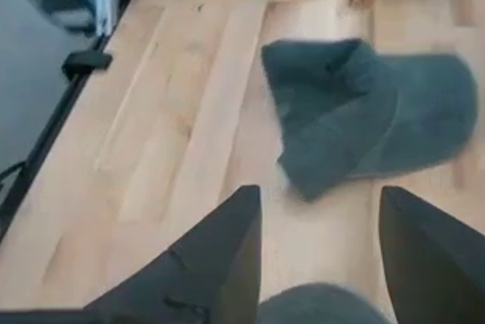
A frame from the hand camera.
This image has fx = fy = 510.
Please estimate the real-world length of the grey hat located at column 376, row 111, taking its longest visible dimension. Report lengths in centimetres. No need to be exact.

19 cm.

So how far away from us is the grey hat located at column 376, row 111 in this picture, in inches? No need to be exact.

It's 18 in away.

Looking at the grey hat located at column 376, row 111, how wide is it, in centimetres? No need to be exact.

I'd say 13 cm.

